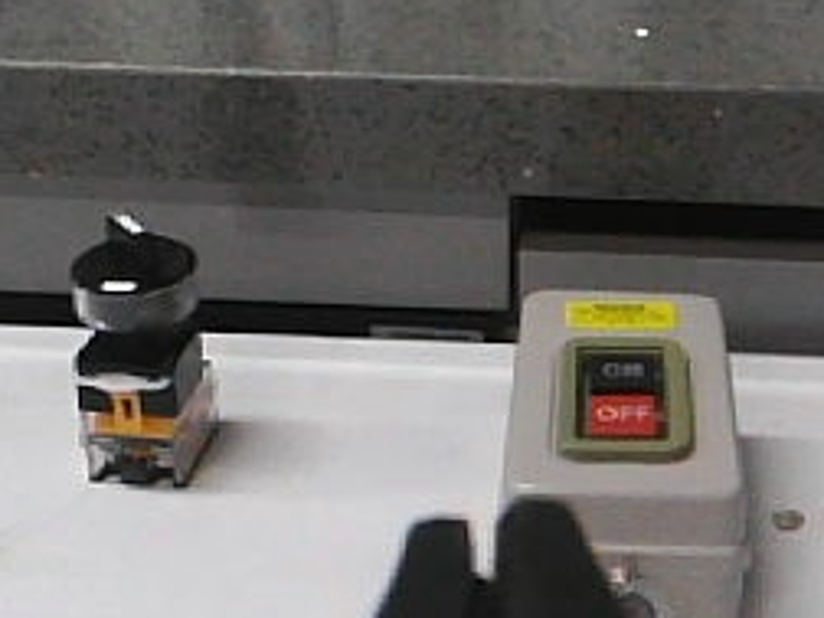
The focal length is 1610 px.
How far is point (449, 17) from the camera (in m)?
0.55
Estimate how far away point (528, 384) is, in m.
0.42
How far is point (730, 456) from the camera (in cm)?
38.4
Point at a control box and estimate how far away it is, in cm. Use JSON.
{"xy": [622, 410], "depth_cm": 40.0}
